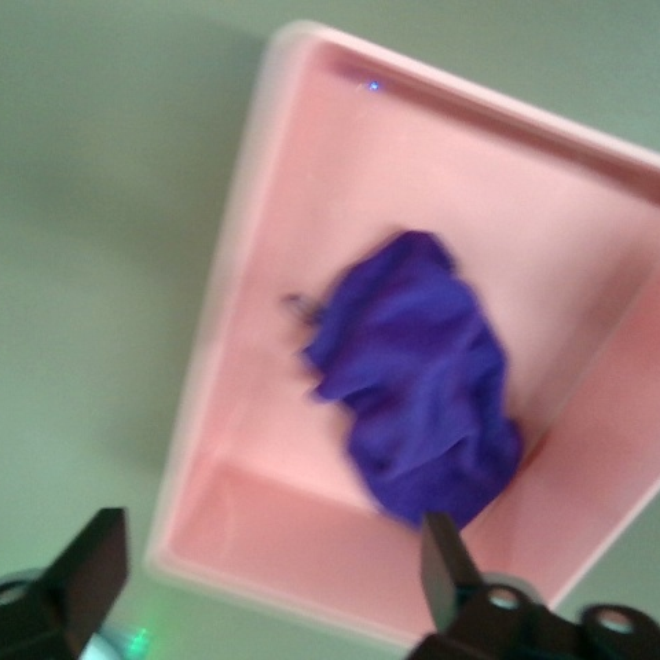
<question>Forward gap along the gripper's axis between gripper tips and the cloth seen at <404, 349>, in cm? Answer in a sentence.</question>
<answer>The fingertips would draw even with the cloth seen at <404, 349> after a forward move of 16.6 centimeters.</answer>
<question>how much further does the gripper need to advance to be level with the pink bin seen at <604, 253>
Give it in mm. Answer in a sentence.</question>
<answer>Only counting the approach direction, the pink bin seen at <604, 253> is forward of the fingertip plane by 167 millimeters.</answer>
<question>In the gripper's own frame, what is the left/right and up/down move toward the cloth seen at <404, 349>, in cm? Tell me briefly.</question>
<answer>It's 6.7 centimeters right and 3.0 centimeters up.</answer>
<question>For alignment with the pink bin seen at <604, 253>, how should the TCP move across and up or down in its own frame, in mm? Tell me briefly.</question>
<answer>Move 188 millimeters right and 89 millimeters up.</answer>
